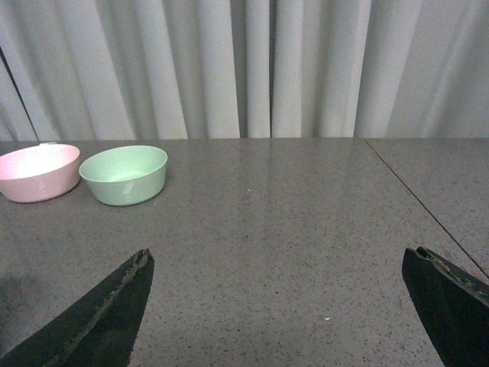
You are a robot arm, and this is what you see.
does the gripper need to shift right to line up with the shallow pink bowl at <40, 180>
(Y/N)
N
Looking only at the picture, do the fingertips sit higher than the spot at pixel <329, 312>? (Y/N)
Y
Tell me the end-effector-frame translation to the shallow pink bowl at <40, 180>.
left 11.1 inches; down 4.9 inches; forward 10.9 inches
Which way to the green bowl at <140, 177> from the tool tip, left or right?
left
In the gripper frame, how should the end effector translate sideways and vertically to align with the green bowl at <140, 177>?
left 5.7 inches; down 4.6 inches
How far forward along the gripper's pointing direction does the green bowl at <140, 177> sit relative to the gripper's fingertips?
~10.6 inches
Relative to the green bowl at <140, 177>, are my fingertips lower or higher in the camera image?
lower
